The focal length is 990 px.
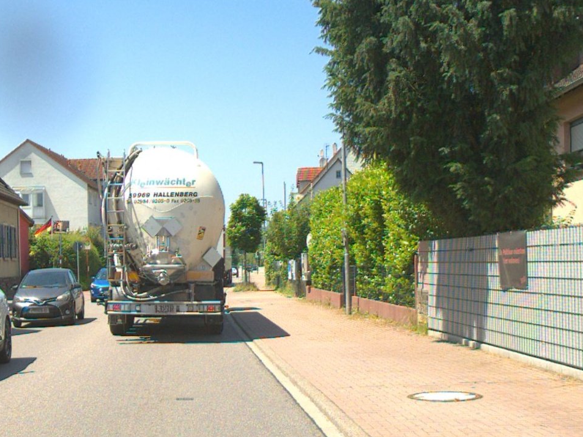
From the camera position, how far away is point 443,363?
1388 centimetres

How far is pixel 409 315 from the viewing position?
20.8 m

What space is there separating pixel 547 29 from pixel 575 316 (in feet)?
15.1

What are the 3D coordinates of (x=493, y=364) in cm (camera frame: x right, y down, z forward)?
(272, 189, 1355)

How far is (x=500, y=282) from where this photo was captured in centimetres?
1510

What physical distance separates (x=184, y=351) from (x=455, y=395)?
767 centimetres

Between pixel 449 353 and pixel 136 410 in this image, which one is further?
pixel 449 353

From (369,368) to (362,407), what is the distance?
3.61 meters

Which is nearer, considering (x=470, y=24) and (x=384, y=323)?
(x=470, y=24)

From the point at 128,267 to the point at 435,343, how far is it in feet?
20.7

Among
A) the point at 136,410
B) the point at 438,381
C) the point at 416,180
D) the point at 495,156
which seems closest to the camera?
the point at 136,410

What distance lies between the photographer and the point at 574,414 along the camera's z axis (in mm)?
9255

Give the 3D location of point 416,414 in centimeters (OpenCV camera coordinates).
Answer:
(120, 179, 955)

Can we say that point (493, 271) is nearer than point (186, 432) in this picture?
No

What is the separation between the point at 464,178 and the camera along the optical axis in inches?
610

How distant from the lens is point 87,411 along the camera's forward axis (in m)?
10.1

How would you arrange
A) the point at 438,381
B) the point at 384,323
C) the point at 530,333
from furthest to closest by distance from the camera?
the point at 384,323
the point at 530,333
the point at 438,381

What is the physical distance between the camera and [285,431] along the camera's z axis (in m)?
8.99

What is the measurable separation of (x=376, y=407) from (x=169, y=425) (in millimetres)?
2141

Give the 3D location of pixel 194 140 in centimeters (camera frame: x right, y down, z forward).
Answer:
(-196, -149, 1990)

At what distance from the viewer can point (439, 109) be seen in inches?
607

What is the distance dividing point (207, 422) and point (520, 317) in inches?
245

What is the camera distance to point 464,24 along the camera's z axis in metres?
14.3
